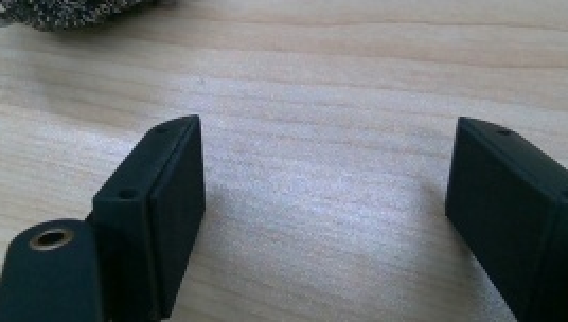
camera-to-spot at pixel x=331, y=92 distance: 12.4 centimetres
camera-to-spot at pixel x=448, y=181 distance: 11.2 centimetres
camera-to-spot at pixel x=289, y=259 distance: 10.4 centimetres
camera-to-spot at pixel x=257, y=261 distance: 10.4 centimetres
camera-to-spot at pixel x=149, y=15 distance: 13.6 centimetres
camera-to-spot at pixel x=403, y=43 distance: 13.1 centimetres
